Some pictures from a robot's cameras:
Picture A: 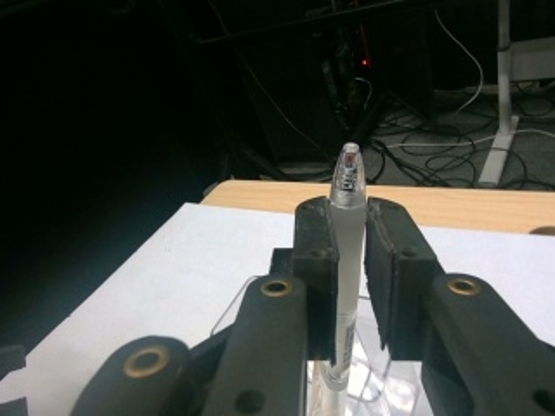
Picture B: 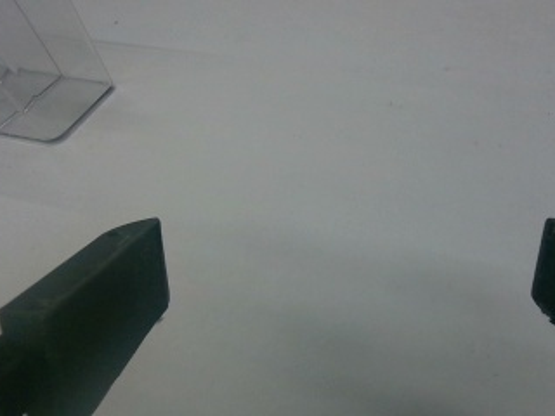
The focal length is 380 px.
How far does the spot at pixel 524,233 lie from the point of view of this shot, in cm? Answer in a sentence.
The camera is separated from the spot at pixel 524,233 by 15.3 centimeters.
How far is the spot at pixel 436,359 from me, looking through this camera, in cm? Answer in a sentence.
The spot at pixel 436,359 has a depth from the camera of 12.7 centimeters.
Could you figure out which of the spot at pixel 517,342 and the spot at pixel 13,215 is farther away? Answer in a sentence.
When the spot at pixel 517,342 and the spot at pixel 13,215 are compared by camera distance, the farther is the spot at pixel 13,215.
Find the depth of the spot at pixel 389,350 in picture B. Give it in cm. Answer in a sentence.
Seen from the camera, the spot at pixel 389,350 in picture B lies at a depth of 13.1 centimeters.
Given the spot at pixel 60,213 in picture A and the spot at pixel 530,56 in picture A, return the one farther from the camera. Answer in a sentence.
Between the spot at pixel 60,213 in picture A and the spot at pixel 530,56 in picture A, the object deeper in the scene is the spot at pixel 530,56 in picture A.
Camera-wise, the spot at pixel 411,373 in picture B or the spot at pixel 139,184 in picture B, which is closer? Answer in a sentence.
Between the spot at pixel 139,184 in picture B and the spot at pixel 411,373 in picture B, the nearer to the camera turns out to be the spot at pixel 411,373 in picture B.
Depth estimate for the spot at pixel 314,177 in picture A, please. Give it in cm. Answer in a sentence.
From where the picture was taken, the spot at pixel 314,177 in picture A is about 173.2 centimeters away.
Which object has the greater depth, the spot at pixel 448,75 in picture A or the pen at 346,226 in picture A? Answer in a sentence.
Between the spot at pixel 448,75 in picture A and the pen at 346,226 in picture A, the object deeper in the scene is the spot at pixel 448,75 in picture A.
